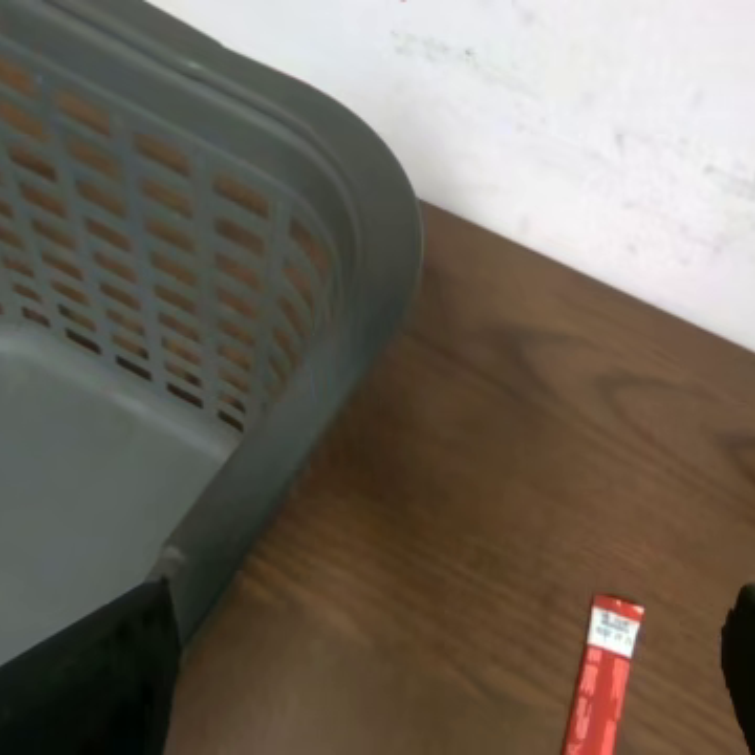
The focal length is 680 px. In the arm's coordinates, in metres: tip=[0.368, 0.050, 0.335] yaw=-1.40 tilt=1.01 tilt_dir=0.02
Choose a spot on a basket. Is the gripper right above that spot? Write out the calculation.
Basket: at (97, 223)
Where the gripper would land: (299, 736)
Offset right in the image ≈ -0.130 m
Offset up in the image ≈ 0.206 m
Image right, in the arm's axes = (cos(yaw), sin(yaw)) = (cos(-1.40), sin(-1.40)) = (0.170, -0.985)
Image up, in the arm's axes = (-sin(yaw), cos(yaw)) = (0.985, 0.170)
Move = offset right * image right + offset up * image up = -0.130 * (0.170, -0.985) + 0.206 * (0.985, 0.170) = (0.181, 0.163) m
Target = tip + move = (0.368, 0.050) + (0.181, 0.163) = (0.549, 0.213) m
Distance to move = sqrt(0.181^2 + 0.163^2) = 0.244 m
Lined up (within 0.02 m)? 0.244 >= 0.02, so no
